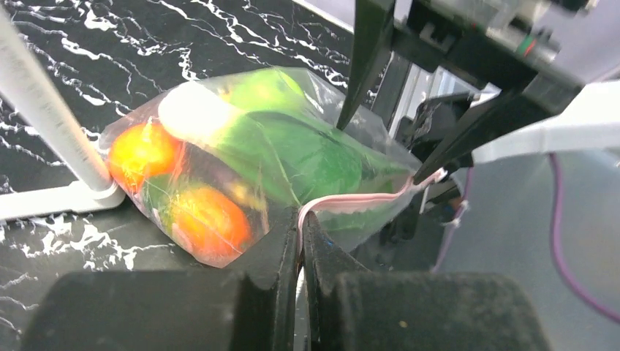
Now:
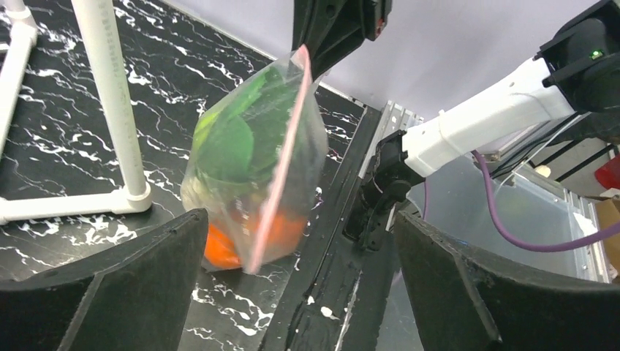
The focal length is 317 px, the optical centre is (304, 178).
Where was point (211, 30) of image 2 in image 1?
out of view
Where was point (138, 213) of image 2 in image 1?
[108, 209]
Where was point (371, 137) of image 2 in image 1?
[399, 91]
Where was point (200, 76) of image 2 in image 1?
[181, 16]
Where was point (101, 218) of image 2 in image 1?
[61, 217]
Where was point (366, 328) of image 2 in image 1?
hidden
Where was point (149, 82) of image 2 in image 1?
[113, 26]
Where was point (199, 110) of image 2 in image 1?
[182, 64]
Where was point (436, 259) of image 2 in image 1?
on the gripper
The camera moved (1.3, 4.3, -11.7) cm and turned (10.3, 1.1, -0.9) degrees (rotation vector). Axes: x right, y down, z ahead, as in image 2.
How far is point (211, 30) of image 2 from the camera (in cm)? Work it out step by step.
Same point in image 1: out of view, so can't triangulate
Estimated depth: about 72.5 cm
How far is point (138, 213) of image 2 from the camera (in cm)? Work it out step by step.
Same point in image 1: (108, 209)
Lens distortion: small
With the camera's turn undone = (108, 209) rotated by (-10.3, -1.1, 0.9) degrees = (92, 266)
Parallax in y = 266 - 213 = 53 px
Pixels from centre = 266 - 178 = 88 px
Depth = (focal length * move down - pixels from centre * move ahead) / parallax = (317 * 4.3 - 88 * (-11.7)) / 53 = (1363.1 - (-1029.6)) / 53 = 2392.7 / 53 = 45.1 cm
